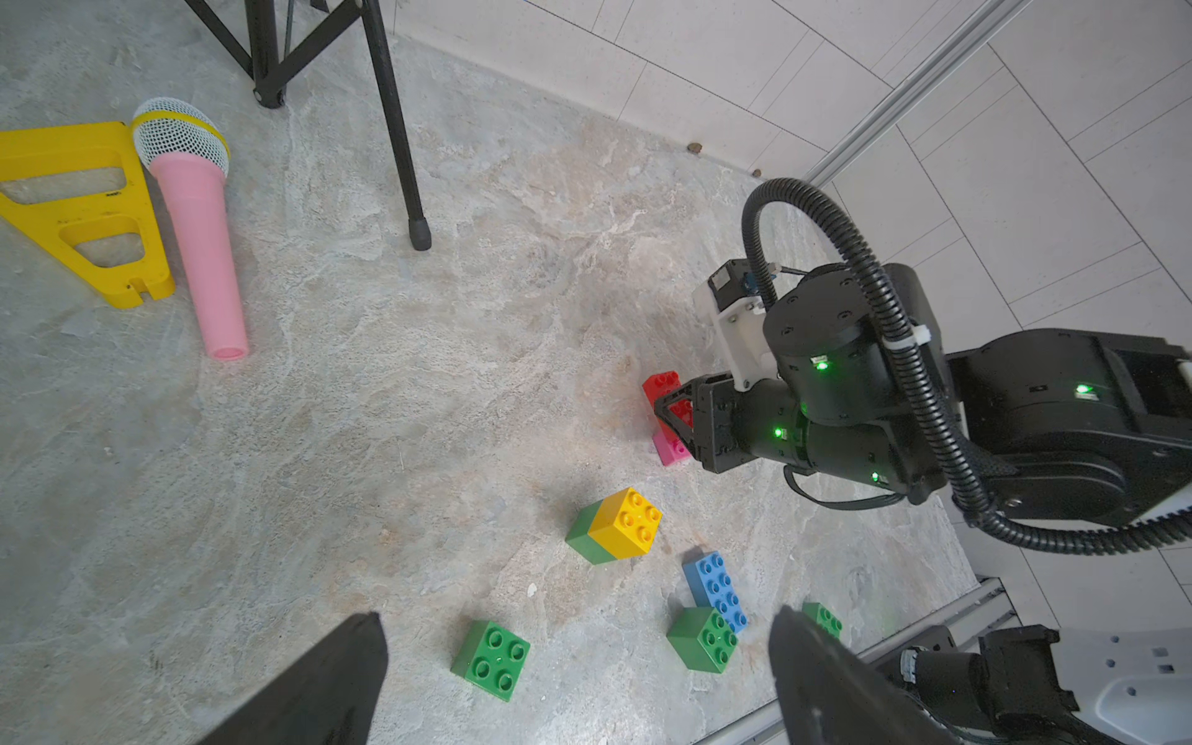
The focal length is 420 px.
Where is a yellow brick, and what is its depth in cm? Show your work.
Location: (626, 518)
Endpoints: (605, 549), (647, 501)
Apparent span = sqrt((647 - 605)^2 + (549 - 501)^2) = 64 px
True span: about 4.5 cm
Depth = focal length * true span / apparent span = 420 * 4.5 / 64 = 29.5 cm
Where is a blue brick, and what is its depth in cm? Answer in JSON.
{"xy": [709, 580], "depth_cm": 35.8}
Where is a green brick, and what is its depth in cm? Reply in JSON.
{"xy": [494, 653], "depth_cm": 24.9}
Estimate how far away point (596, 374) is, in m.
0.412
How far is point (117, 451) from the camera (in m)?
0.233
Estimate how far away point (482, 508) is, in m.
0.314
